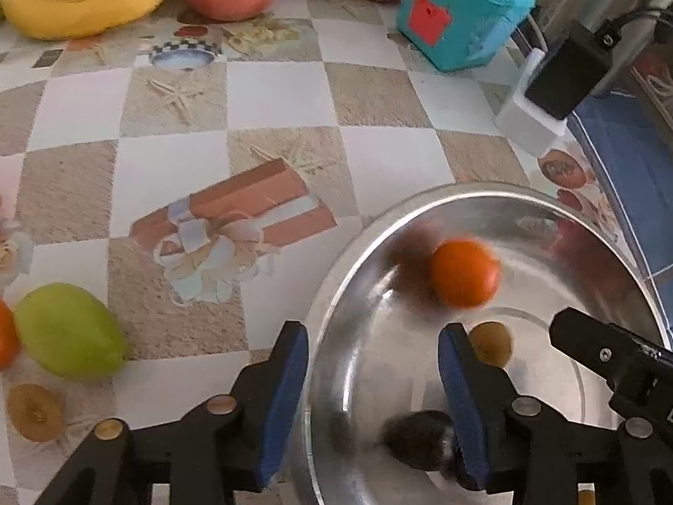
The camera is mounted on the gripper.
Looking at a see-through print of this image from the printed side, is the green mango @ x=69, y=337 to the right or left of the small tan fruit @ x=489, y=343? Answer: Left
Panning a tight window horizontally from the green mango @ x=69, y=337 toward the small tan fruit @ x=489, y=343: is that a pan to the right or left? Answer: Right
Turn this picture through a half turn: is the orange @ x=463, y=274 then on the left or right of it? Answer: Left
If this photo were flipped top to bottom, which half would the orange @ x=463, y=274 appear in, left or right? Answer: Right
